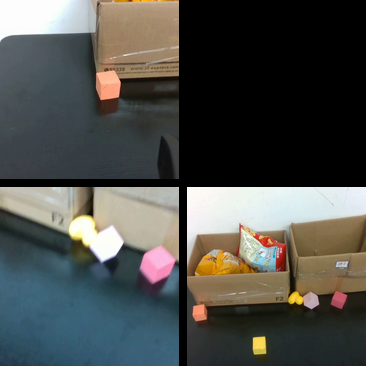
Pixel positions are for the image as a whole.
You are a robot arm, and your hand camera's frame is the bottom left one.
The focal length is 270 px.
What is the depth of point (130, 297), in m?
0.427
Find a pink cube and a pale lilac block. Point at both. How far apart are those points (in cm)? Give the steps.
Pink cube: pixel (157, 263), depth ≈ 42.6 cm
Pale lilac block: pixel (106, 243), depth ≈ 46.4 cm
Difference across the image ≈ 8.8 cm
Depth difference = 46.4 - 42.6 = 3.8 cm
Distance = √(difference across the image² + depth difference²) = √(8.8² + 3.8²) = 9.6 cm
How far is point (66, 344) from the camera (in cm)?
37.3
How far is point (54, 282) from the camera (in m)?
0.436
